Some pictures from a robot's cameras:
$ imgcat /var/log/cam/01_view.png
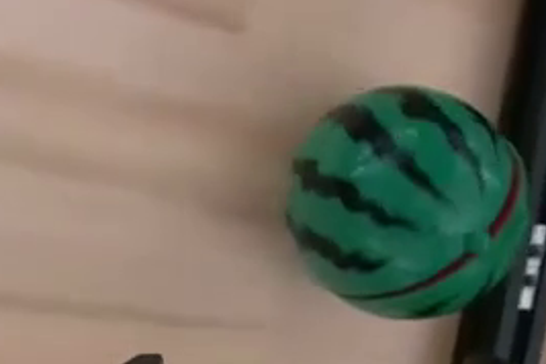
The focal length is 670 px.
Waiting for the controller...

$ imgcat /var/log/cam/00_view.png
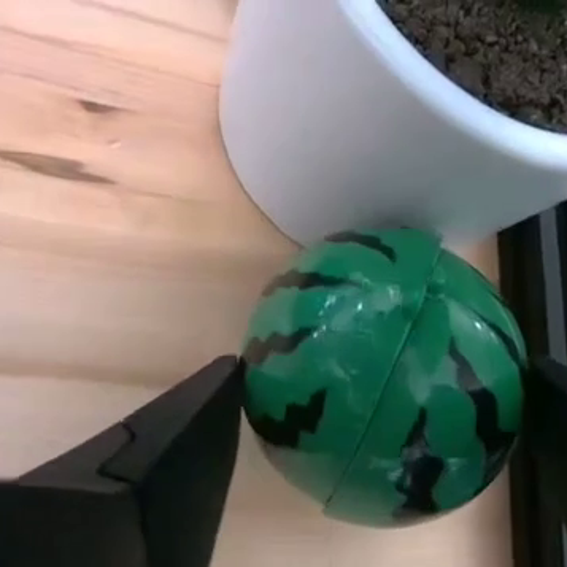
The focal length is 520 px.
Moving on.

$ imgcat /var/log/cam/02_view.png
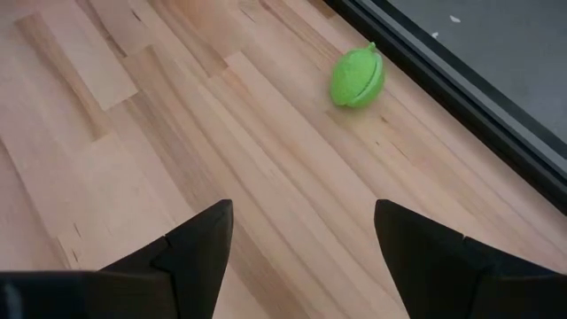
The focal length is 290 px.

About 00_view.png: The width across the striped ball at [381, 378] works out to 57 mm.
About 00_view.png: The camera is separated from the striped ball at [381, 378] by 89 mm.
